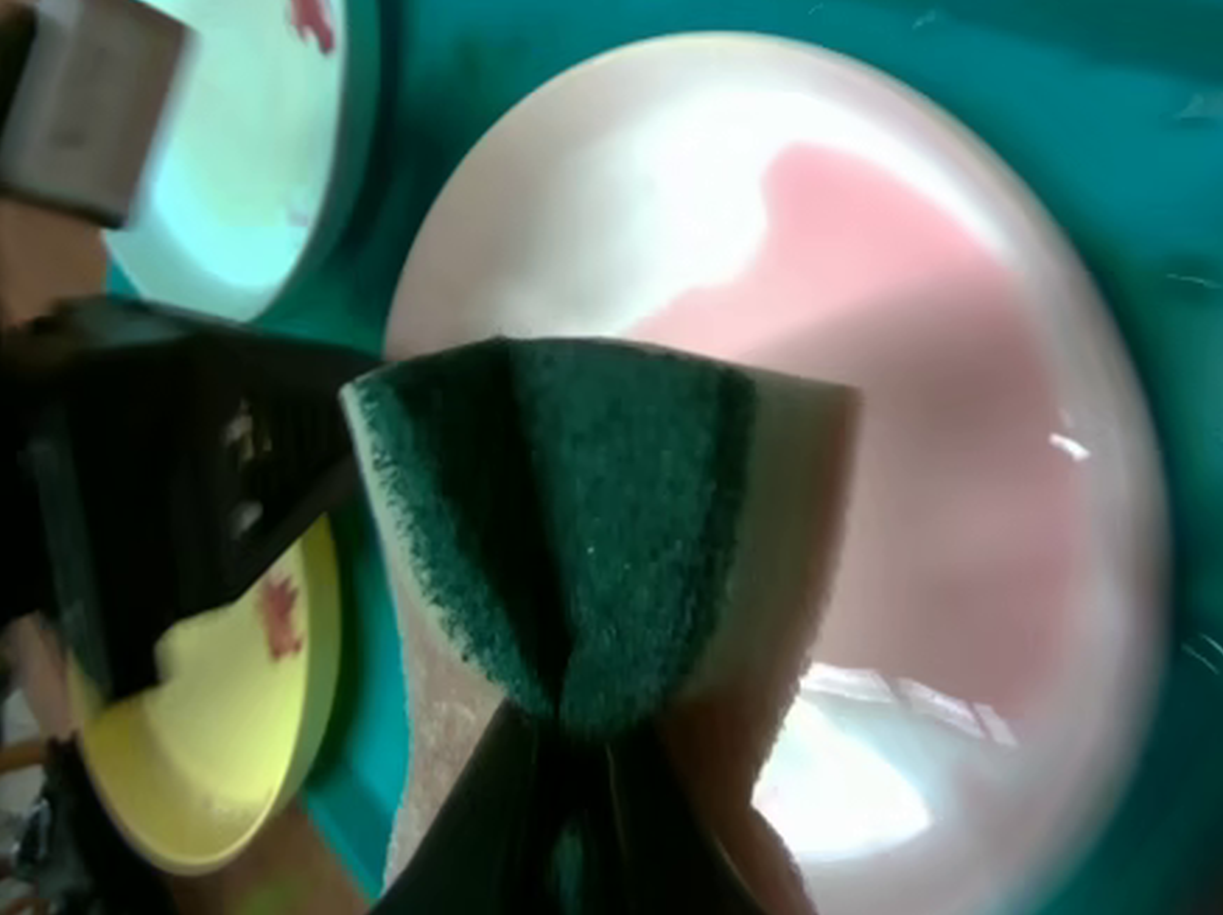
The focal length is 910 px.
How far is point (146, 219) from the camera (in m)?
0.35
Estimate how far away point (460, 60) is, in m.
0.24
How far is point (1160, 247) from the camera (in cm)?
13.5
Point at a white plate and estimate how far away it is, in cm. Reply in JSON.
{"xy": [723, 202], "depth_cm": 18.5}
